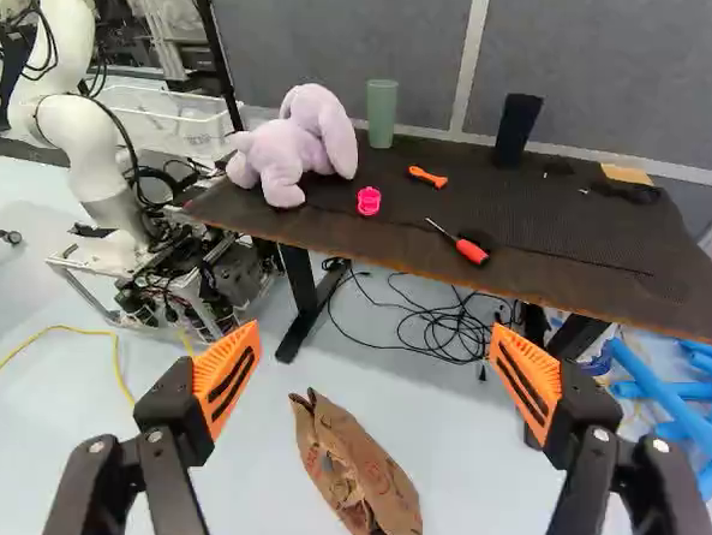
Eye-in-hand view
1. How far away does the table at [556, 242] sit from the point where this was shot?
approximately 53.3 cm
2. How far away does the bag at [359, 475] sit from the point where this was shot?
approximately 55.2 cm
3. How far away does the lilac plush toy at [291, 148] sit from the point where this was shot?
approximately 59.5 cm
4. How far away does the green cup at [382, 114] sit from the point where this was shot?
approximately 80.7 cm
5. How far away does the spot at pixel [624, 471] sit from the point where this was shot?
approximately 9.4 cm
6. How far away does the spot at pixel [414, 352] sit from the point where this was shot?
approximately 106.9 cm
